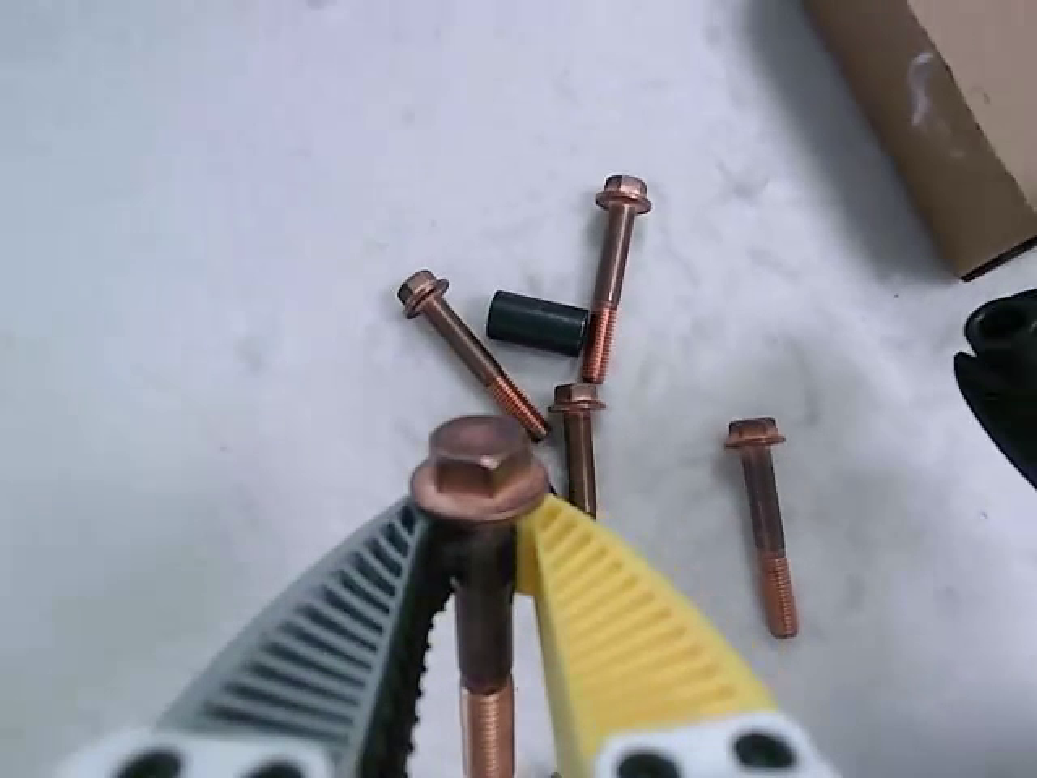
Of the two, the black sleeve and the copper bolt, the farther is the black sleeve.
From one end to the other, the black sleeve is roughly 4 cm.
